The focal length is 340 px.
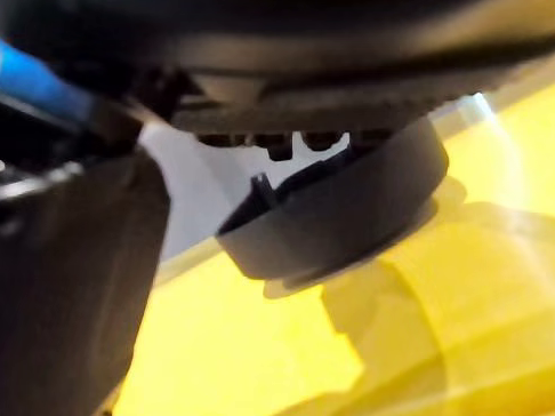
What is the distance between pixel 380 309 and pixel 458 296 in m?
0.026

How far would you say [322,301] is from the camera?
0.155 metres

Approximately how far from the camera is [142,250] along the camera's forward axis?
65 millimetres

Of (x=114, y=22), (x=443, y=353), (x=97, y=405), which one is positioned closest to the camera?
(x=114, y=22)

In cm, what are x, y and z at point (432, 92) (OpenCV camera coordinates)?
(2.7, -2.0, 6.0)

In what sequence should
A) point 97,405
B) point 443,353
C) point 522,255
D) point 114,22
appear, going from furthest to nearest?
point 522,255, point 443,353, point 97,405, point 114,22

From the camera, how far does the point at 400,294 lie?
0.433 ft

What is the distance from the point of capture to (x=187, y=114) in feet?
0.201

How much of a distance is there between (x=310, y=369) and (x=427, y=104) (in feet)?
0.304

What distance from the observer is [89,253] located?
5.4cm

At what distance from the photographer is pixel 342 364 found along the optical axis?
113 mm

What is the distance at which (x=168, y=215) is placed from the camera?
0.072 meters

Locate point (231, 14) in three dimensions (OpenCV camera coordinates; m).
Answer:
(-0.006, -0.026, 0.045)

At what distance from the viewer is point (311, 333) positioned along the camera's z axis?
13.7 cm

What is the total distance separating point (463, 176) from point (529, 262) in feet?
0.349

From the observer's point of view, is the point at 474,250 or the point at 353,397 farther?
the point at 474,250

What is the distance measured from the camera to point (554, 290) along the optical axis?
10.0 centimetres

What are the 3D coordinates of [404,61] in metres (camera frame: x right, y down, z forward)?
(0.019, -0.022, 0.053)

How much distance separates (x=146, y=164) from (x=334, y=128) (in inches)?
1.51

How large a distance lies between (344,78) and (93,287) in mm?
54

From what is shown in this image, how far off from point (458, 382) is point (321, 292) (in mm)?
79

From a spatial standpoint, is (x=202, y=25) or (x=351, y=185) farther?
(x=351, y=185)

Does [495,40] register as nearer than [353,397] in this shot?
Yes
